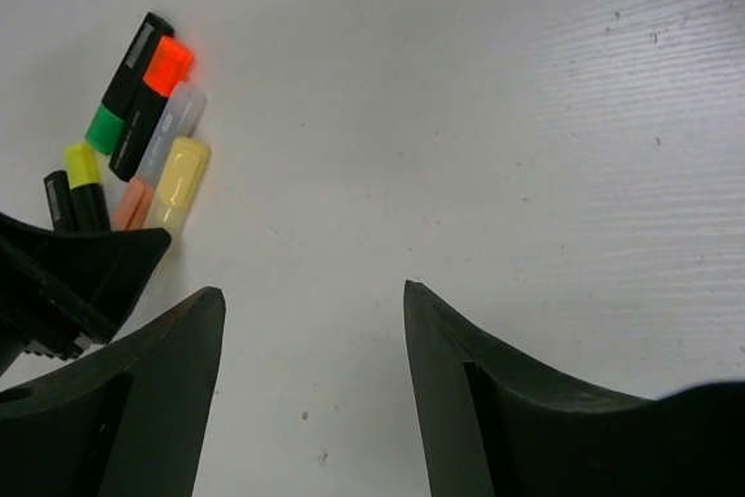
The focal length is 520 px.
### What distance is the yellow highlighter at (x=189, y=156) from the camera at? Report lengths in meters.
approx. 0.330 m

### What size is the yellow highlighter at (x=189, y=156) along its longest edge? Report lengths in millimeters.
approx. 64 mm

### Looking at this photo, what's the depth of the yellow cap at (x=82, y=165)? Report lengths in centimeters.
approx. 38.2 cm

